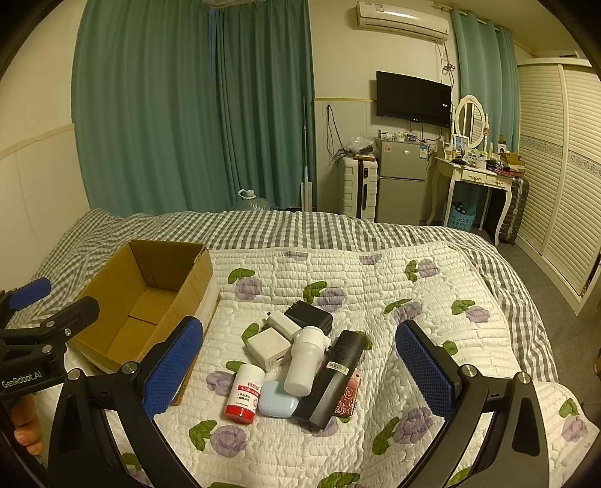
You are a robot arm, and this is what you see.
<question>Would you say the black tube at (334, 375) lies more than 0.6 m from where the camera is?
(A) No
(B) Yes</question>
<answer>A</answer>
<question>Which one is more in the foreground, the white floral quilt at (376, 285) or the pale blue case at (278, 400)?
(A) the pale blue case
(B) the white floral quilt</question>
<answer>A</answer>
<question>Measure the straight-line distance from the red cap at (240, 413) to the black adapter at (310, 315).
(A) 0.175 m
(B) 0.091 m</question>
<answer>A</answer>
